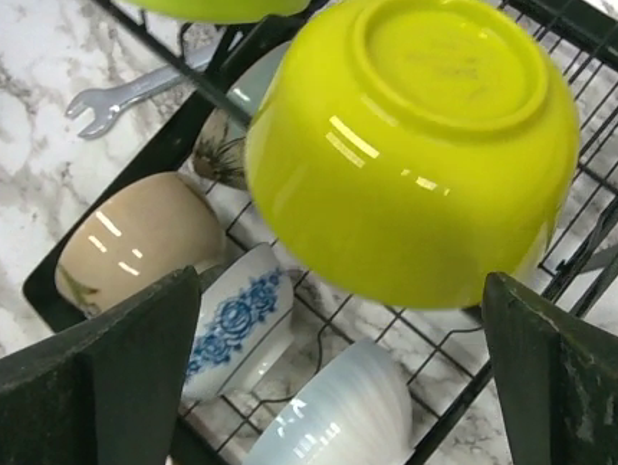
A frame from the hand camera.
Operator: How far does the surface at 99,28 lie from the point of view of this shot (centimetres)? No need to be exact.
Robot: 53 cm.
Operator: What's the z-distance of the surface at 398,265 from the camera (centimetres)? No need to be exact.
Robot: 16 cm.
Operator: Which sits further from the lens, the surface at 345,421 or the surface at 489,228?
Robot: The surface at 345,421.
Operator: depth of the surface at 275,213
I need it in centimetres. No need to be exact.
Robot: 18 cm.
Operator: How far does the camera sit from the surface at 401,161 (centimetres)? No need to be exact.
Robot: 15 cm.
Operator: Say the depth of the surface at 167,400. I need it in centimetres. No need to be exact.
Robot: 13 cm.
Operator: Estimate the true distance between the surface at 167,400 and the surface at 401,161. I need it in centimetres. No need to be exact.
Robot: 8 cm.
